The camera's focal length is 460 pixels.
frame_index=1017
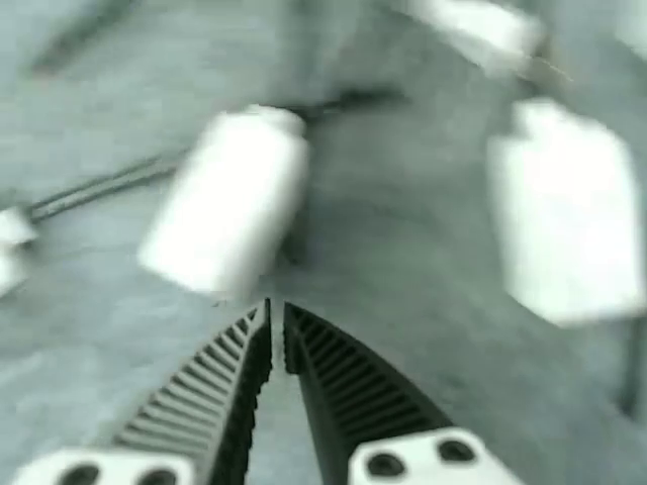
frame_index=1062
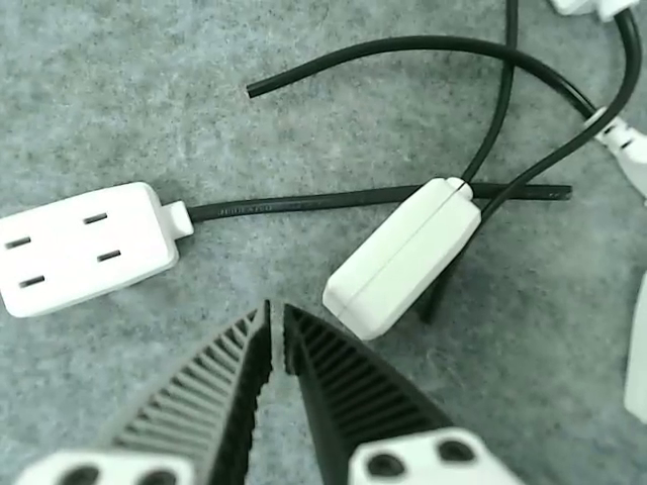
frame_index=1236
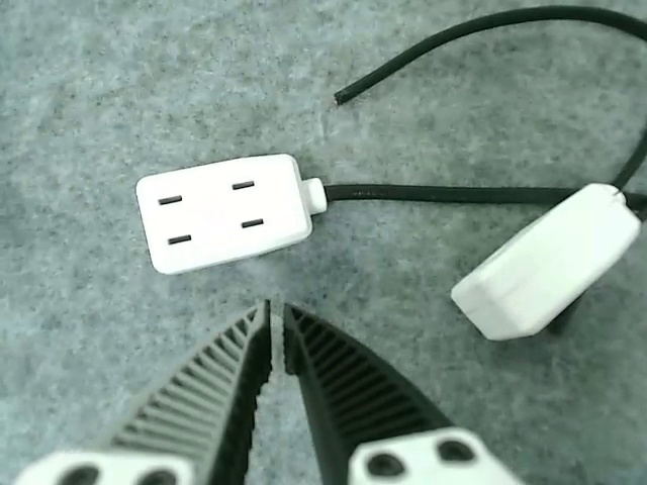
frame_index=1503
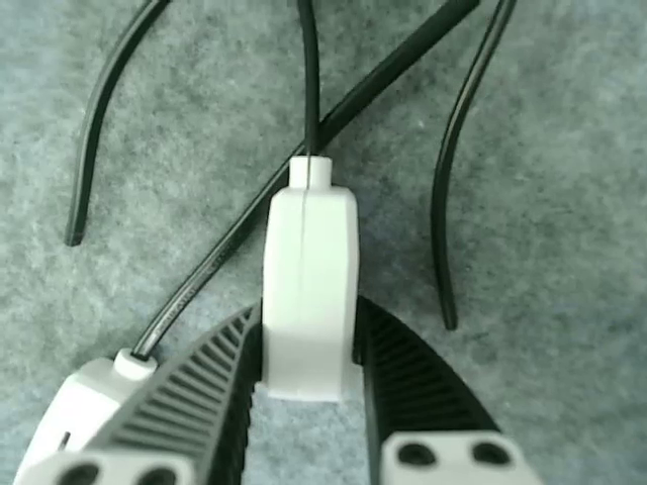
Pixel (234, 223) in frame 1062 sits 158 mm from the camera.
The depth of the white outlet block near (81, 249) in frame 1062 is 136 mm.
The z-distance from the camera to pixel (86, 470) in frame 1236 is 70 mm.
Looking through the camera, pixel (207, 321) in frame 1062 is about 154 mm away.
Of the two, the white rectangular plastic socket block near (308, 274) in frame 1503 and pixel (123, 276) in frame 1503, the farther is pixel (123, 276) in frame 1503.
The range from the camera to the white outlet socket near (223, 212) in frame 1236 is 137 mm.
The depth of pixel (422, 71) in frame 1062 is 164 mm.
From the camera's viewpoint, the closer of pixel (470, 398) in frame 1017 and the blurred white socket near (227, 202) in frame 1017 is the blurred white socket near (227, 202) in frame 1017.
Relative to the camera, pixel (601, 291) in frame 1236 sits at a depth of 150 mm.
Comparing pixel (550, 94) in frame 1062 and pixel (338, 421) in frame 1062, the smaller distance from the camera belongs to pixel (338, 421) in frame 1062.
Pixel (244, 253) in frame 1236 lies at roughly 139 mm from the camera.
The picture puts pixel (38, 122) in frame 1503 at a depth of 129 mm.
